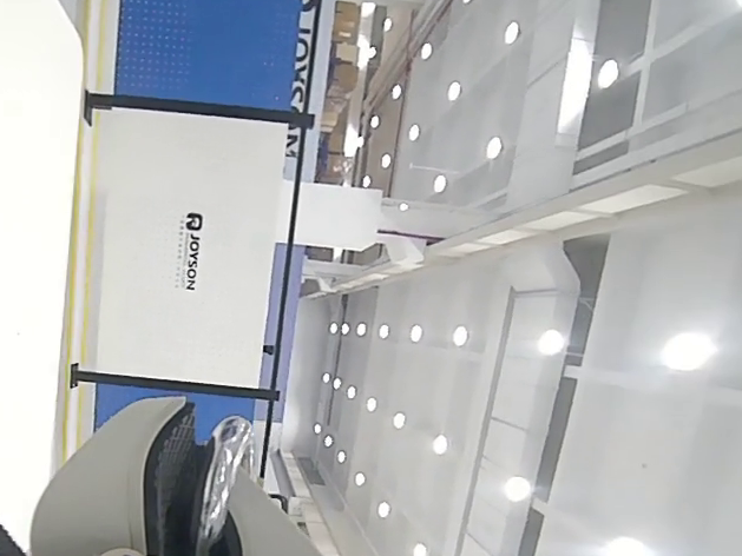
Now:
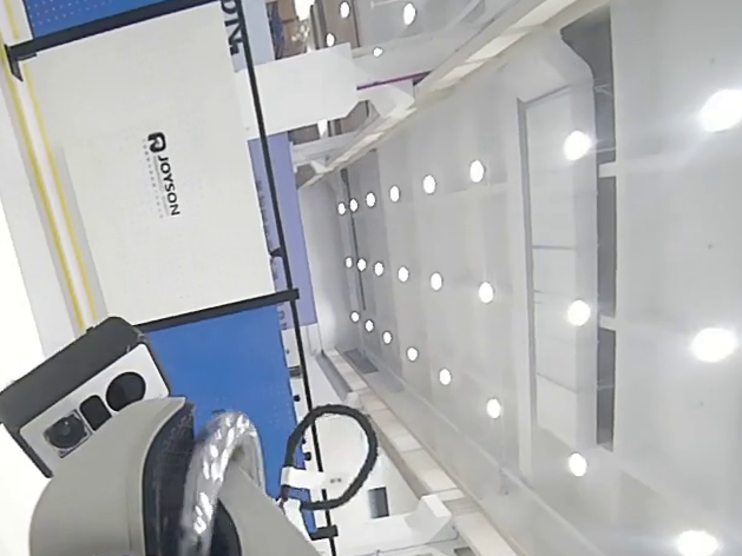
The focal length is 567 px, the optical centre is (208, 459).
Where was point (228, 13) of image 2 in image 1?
[292, 137]
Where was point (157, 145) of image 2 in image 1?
[193, 224]
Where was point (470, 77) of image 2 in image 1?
[476, 255]
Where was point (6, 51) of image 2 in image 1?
[86, 96]
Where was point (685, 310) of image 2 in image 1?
[610, 515]
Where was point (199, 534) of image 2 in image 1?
moved
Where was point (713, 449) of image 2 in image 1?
out of view
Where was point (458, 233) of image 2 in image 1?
[430, 384]
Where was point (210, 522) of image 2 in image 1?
moved
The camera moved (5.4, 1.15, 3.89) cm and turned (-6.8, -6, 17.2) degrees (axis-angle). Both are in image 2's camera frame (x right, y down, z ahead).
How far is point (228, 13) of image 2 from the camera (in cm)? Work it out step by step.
Match in image 1: (292, 137)
Lens distortion: too large to triangulate
Depth ≈ 236.7 cm
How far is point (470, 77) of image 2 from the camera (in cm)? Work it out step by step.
Match in image 1: (476, 255)
Lens distortion: too large to triangulate
Depth ≈ 551.3 cm
